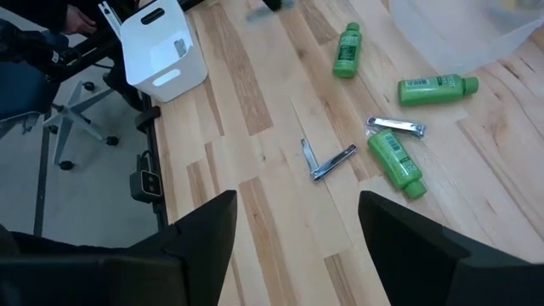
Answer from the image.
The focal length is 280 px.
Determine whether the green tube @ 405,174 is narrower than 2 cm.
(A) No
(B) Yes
A
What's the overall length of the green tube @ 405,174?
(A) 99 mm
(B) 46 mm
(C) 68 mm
A
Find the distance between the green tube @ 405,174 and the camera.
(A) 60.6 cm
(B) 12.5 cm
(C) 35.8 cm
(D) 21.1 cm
C
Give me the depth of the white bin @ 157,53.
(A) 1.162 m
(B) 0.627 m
B
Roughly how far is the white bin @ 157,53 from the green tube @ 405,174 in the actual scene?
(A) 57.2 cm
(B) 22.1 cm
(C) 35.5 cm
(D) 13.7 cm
A
